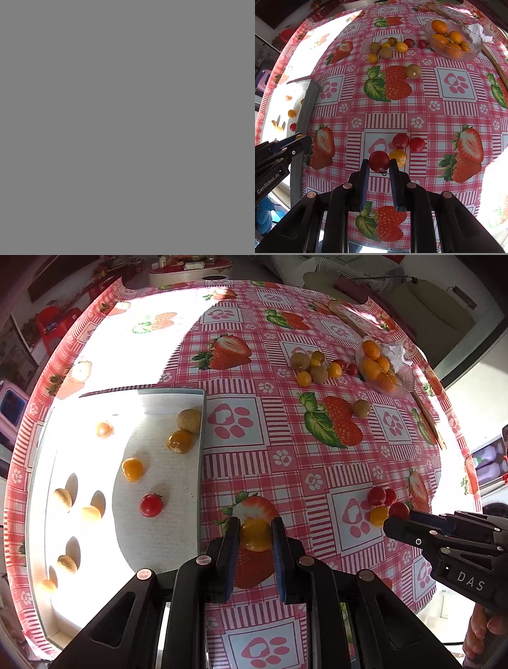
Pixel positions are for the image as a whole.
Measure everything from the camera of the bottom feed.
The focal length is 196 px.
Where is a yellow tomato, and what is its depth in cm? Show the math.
Location: (254, 534)
Endpoints: (256, 518), (256, 552)
Size in pixels = 552 − 518 = 34 px
Real size ≈ 2.1 cm
Depth = focal length × real size / size in pixels = 196 × 2.1 / 34 = 12.1 cm
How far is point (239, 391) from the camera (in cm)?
21.6
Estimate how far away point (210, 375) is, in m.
0.22
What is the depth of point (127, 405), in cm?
17.0
